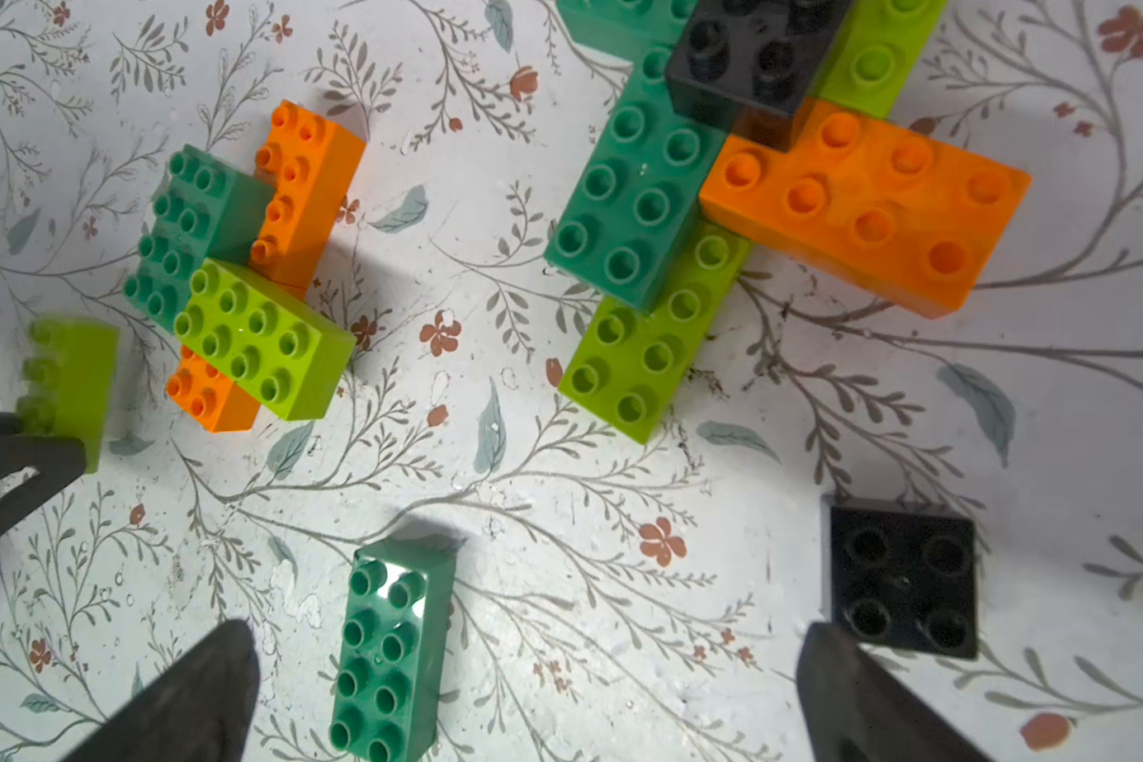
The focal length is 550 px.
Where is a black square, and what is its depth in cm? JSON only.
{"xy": [901, 577], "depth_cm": 14.0}
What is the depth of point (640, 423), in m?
0.166
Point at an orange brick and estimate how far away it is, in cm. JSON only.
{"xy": [874, 202], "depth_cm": 13.1}
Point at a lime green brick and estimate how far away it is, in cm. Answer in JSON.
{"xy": [257, 333], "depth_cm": 19.4}
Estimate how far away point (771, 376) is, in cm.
17.2
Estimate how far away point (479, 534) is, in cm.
20.5
